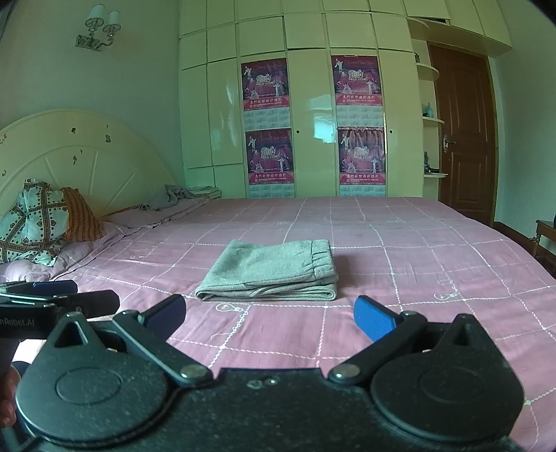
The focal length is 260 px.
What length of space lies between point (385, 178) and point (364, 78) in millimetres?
843

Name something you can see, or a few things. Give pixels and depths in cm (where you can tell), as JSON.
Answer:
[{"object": "cream arched headboard", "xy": [70, 153], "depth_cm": 86.2}, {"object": "brown door", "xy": [466, 132], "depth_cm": 203.8}, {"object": "glossy cream wardrobe", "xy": [309, 104], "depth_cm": 179.8}, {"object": "patterned pillow", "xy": [31, 223]}]

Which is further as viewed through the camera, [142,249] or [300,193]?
[300,193]

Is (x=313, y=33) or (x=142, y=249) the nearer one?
(x=142, y=249)

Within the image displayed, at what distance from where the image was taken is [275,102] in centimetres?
180.6

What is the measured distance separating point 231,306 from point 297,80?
189.1 centimetres

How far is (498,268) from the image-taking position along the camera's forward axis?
18.87 inches

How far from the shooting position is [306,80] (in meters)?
1.739

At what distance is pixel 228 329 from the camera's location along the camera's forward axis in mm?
390

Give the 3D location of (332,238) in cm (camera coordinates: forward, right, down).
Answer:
(77.8, 16.8, -0.3)

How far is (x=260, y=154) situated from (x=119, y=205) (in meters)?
1.119

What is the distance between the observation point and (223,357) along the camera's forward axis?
32.6 centimetres

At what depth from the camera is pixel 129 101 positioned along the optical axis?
1.253 meters

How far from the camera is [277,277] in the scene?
483mm

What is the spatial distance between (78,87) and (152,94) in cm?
69.4

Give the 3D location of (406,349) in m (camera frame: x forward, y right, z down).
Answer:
(0.073, 0.043, 0.036)

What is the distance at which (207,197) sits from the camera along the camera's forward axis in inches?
64.84
